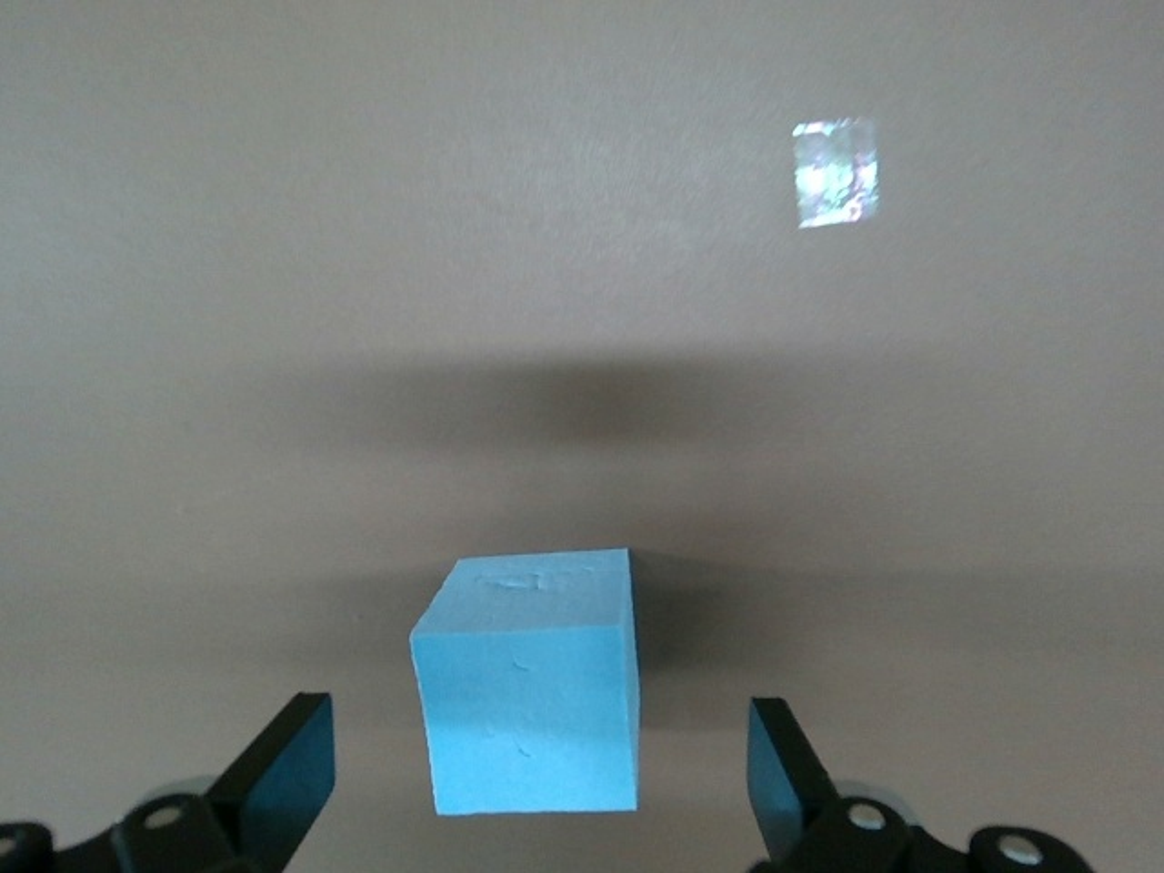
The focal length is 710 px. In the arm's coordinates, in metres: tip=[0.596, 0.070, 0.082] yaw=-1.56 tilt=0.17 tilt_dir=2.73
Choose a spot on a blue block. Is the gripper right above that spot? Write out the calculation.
Blue block: at (522, 641)
Where the gripper would land: (554, 657)
Error right in the picture ≈ -0.008 m
Error up in the picture ≈ 0.004 m
Picture right, in the arm's axes = (cos(yaw), sin(yaw)) = (cos(-1.56), sin(-1.56)) = (0.011, -1.000)
Picture up, in the arm's axes = (-sin(yaw), cos(yaw)) = (1.000, 0.011)
Move = error right × picture right + error up × picture up = -0.008 × (0.011, -1.000) + 0.004 × (1.000, 0.011) = (0.004, 0.008) m
Goal = tip + move = (0.596, 0.070) + (0.004, 0.008) = (0.600, 0.078) m
Distance to move = √(0.004² + 0.008²) = 0.009 m
Lined up (within 0.02 m)? 0.009 < 0.02, so yes
